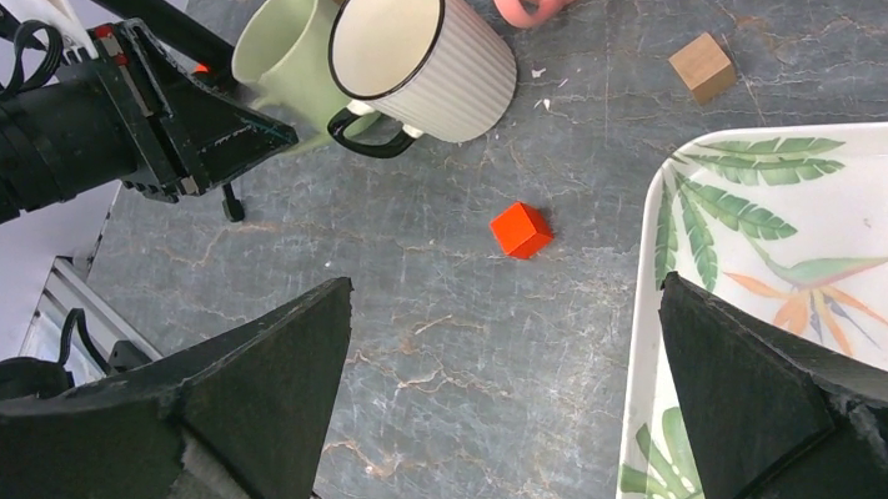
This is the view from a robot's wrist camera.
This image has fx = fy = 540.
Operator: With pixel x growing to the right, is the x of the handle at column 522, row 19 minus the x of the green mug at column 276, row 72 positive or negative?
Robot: Positive.
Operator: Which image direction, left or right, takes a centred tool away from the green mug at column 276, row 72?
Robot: Right.
